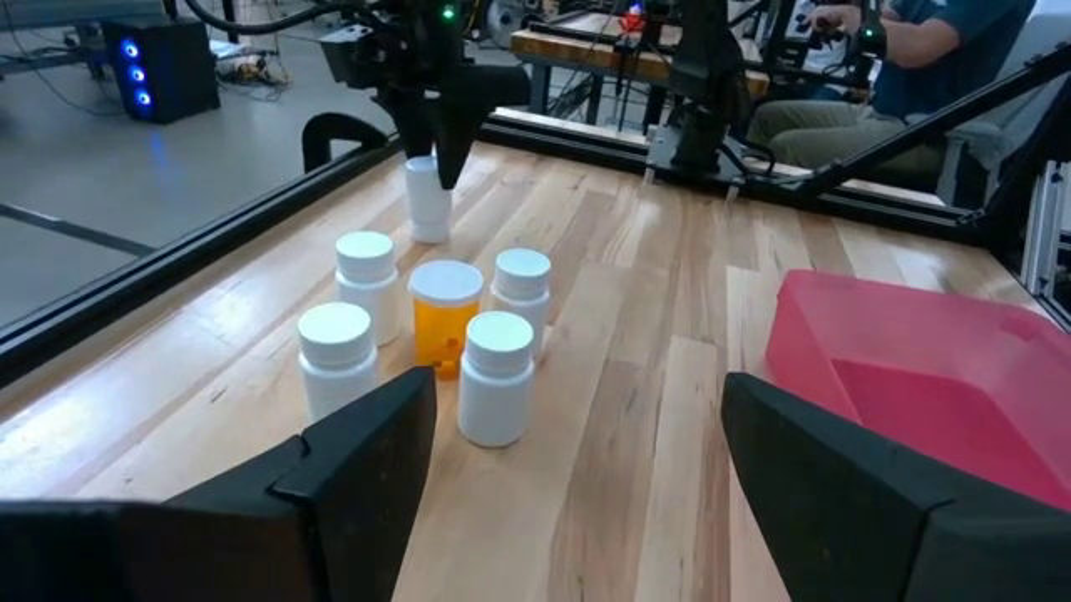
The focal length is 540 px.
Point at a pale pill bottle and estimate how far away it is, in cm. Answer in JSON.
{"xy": [340, 358], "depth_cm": 26.9}
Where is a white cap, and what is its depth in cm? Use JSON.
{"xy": [337, 323], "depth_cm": 27.5}
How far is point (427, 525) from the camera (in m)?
0.266
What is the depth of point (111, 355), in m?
0.333
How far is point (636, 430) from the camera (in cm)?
33.6
